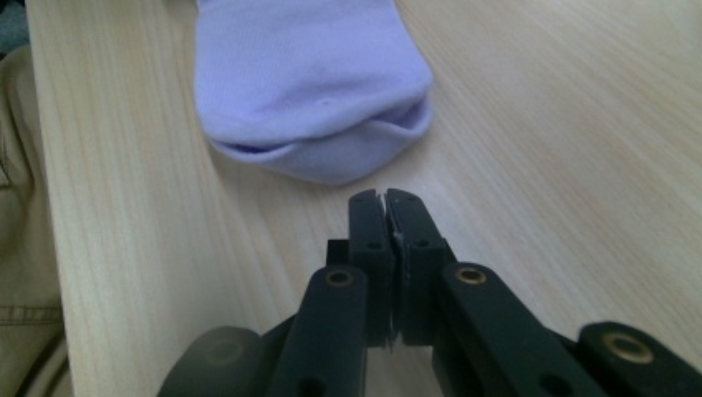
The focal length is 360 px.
The camera is separated from the sock @ [310, 81] by 5.3 in.
The surface at [696, 270] lies at roughly 4.0 in from the camera.
Looking at the surface at [576, 48] and the surface at [625, 258], the one further back is the surface at [576, 48].
Measured from the camera, the surface at [394, 58] is 5.0 in away.
The z-distance from the camera to the surface at [237, 230] is 4.7 in.
The distance of the sock @ [310, 81] from the surface at [576, 48] is about 4.1 in.
The depth of the surface at [118, 45] is 6.5 in.
